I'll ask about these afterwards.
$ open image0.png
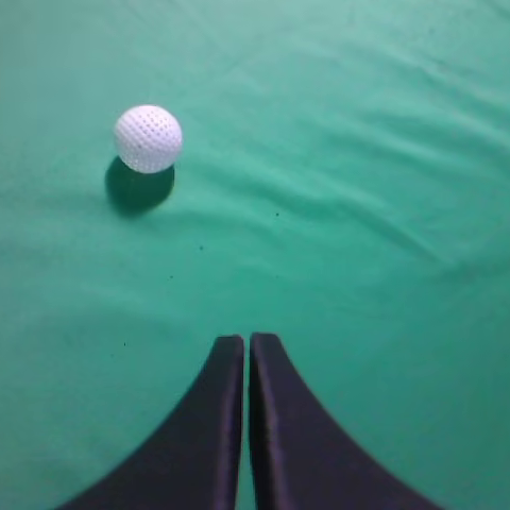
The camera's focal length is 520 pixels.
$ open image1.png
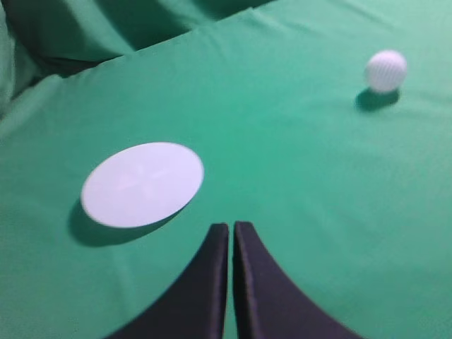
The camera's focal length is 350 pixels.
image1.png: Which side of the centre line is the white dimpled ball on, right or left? Right.
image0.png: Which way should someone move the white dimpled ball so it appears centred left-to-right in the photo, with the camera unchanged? Right.
